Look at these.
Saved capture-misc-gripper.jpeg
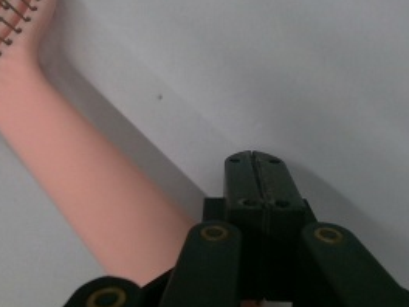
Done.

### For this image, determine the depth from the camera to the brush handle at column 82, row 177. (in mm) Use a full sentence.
The z-distance from the camera to the brush handle at column 82, row 177 is 100 millimetres.

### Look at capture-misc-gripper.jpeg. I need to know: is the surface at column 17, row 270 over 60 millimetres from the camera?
Yep.

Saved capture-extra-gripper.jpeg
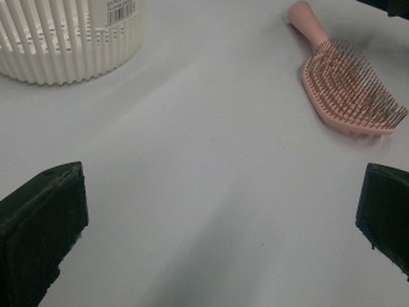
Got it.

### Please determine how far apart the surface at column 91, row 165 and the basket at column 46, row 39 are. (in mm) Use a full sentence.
The distance from the surface at column 91, row 165 to the basket at column 46, row 39 is 95 millimetres.

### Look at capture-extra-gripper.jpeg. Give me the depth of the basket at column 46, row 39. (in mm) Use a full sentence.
The camera is separated from the basket at column 46, row 39 by 190 millimetres.

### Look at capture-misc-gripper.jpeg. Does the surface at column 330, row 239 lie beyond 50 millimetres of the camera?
Yep.

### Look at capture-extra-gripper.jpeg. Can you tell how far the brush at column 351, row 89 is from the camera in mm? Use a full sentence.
By my estimate, the brush at column 351, row 89 is 284 millimetres from the camera.

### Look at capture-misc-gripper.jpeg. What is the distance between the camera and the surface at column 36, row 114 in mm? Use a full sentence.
The estimated depth of the surface at column 36, row 114 from the camera is 103 millimetres.

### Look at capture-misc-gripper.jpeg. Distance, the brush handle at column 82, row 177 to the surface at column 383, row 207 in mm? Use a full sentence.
Measured point to point, the brush handle at column 82, row 177 and the surface at column 383, row 207 are 93 millimetres apart.

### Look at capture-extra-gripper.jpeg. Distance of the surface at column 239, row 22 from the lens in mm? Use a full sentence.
The surface at column 239, row 22 is at a depth of 361 millimetres.

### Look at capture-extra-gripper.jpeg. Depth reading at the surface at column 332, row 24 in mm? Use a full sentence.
By my estimate, the surface at column 332, row 24 is 409 millimetres from the camera.

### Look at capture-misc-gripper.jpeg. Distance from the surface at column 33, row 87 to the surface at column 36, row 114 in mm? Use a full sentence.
The real-world distance between the surface at column 36, row 114 and the surface at column 33, row 87 is approximately 9 millimetres.

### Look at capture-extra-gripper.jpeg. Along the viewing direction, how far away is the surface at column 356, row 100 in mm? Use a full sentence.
The surface at column 356, row 100 sits 277 millimetres from the camera.

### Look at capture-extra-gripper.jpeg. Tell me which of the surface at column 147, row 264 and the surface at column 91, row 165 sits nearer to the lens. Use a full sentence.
Of the surface at column 147, row 264 and the surface at column 91, row 165, the lower depth value goes to the surface at column 147, row 264.

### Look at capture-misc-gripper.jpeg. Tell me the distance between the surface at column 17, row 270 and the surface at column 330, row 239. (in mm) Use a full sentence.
Between the surface at column 17, row 270 and the surface at column 330, row 239, the distance is 101 millimetres.

